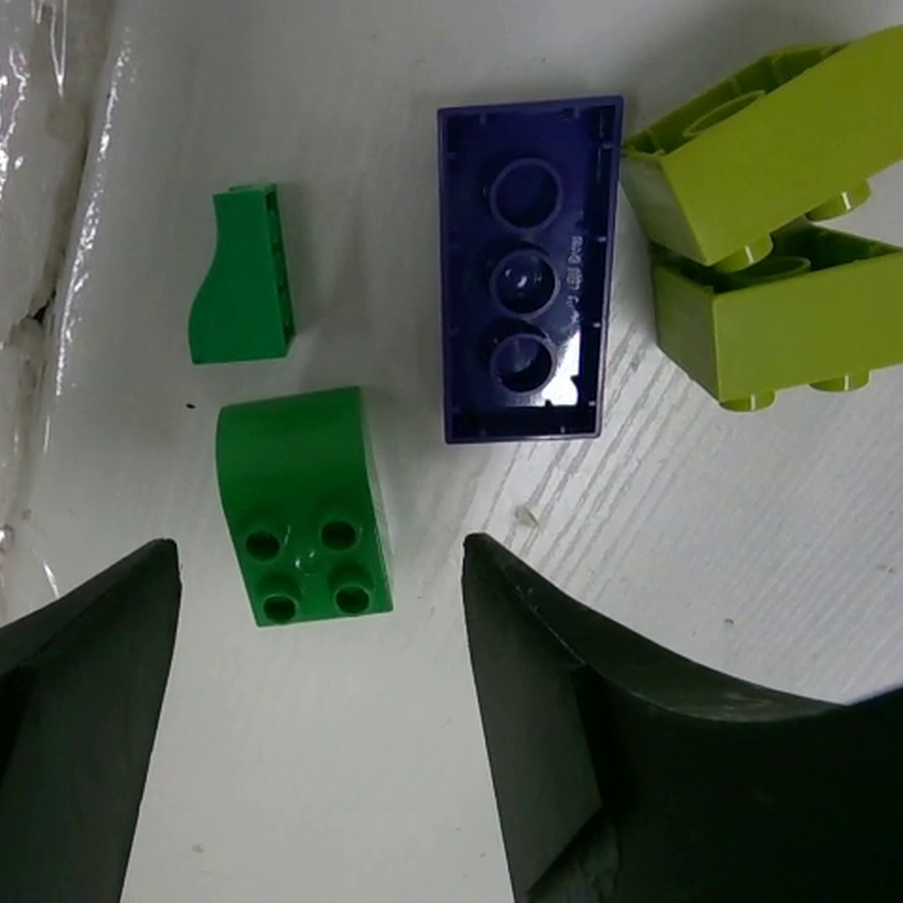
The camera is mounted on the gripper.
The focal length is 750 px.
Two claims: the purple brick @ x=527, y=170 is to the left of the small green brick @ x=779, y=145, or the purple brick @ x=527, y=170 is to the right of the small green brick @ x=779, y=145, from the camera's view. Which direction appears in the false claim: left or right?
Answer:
right
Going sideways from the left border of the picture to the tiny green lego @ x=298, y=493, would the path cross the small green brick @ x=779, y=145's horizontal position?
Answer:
no
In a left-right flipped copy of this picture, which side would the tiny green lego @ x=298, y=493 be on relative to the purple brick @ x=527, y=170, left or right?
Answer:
right
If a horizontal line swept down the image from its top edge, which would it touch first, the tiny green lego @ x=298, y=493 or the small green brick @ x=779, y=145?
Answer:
the small green brick
